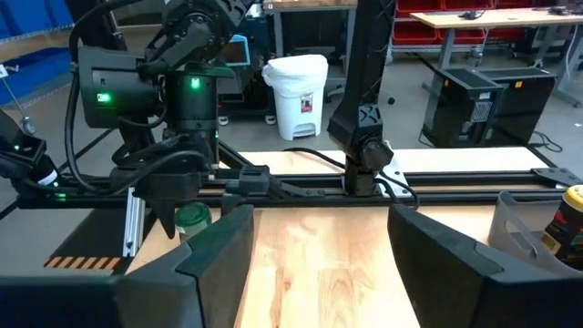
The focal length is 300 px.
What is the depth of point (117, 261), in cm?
44.5
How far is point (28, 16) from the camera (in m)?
3.31
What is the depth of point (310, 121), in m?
2.38
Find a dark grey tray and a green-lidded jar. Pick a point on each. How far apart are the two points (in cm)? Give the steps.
Dark grey tray: pixel (533, 214), depth ≈ 42.7 cm
Green-lidded jar: pixel (193, 214), depth ≈ 36.5 cm
Difference across the image ≈ 47.3 cm
Depth difference = 42.7 − 36.5 = 6.2 cm
Total distance = √(difference across the image² + depth difference²) = √(47.3² + 6.2²) = 47.7 cm
